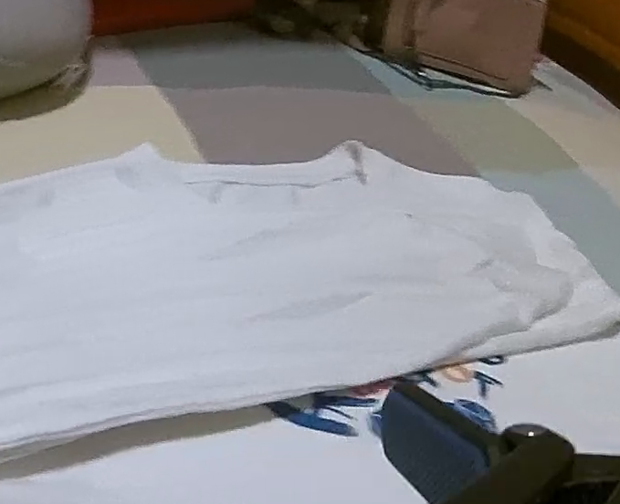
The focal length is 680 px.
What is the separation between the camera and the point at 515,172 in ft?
1.898

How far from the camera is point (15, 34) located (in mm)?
378

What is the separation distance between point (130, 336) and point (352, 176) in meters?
0.228

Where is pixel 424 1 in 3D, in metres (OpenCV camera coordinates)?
(0.132, -0.267, 0.701)

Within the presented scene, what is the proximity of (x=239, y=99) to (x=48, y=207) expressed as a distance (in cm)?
22.3

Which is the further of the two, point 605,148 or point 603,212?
point 605,148

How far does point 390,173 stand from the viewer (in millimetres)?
471

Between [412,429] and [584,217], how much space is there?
480 mm

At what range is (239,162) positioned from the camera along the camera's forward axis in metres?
0.435

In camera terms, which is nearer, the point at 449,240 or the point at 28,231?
the point at 28,231

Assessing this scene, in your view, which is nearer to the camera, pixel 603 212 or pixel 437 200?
pixel 437 200

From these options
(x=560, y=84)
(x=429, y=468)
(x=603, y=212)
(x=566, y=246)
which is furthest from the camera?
(x=560, y=84)

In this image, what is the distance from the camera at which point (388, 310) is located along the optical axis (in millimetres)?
348

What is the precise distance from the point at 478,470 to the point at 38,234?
26.1 cm

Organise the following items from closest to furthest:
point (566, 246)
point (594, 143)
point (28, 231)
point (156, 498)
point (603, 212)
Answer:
point (156, 498)
point (28, 231)
point (566, 246)
point (603, 212)
point (594, 143)

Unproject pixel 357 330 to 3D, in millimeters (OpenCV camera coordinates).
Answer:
(23, 38, 328)

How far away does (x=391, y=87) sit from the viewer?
64.3 centimetres

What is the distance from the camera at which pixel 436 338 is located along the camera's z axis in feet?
1.123

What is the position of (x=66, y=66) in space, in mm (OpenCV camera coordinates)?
(-160, -125, 423)

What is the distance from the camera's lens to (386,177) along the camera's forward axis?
1.525ft

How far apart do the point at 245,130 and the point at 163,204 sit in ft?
0.430

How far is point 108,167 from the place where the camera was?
1.216ft

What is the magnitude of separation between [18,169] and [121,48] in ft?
0.683
